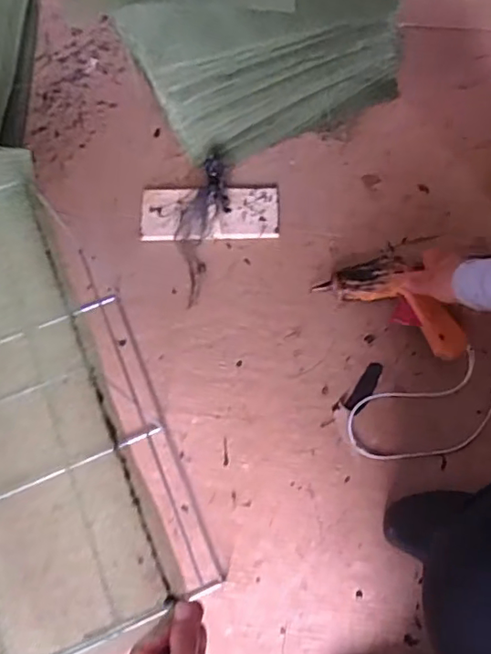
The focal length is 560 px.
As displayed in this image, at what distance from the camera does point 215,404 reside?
0.746m

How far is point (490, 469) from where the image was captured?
2.179 feet

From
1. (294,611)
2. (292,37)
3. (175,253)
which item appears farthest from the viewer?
(175,253)

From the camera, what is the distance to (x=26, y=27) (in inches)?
39.52

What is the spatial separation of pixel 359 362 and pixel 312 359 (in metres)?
0.063

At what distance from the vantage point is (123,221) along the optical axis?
34.09 inches

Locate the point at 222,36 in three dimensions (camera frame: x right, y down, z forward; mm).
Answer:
(-19, -352, 705)

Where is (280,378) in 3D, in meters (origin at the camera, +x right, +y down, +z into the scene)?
(0.056, 0.070, 0.752)

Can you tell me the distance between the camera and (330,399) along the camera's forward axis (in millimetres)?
733

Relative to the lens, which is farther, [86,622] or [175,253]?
[175,253]

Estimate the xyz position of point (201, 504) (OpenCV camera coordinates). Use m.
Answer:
(-0.046, 0.222, 0.700)

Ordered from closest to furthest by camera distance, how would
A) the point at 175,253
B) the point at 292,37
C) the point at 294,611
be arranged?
the point at 294,611 → the point at 292,37 → the point at 175,253

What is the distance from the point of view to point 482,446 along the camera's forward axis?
680 millimetres

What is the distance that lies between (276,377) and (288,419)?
0.196ft

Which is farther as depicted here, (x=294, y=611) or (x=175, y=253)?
(x=175, y=253)

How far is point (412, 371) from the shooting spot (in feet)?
2.385

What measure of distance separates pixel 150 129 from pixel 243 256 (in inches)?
10.82

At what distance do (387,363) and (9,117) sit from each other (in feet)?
2.310

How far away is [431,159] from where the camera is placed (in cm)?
84.6

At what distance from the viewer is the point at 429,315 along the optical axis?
2.340 feet

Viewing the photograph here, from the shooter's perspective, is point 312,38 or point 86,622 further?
point 312,38

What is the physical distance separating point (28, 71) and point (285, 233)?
512 mm

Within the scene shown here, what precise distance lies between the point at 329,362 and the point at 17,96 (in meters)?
0.652
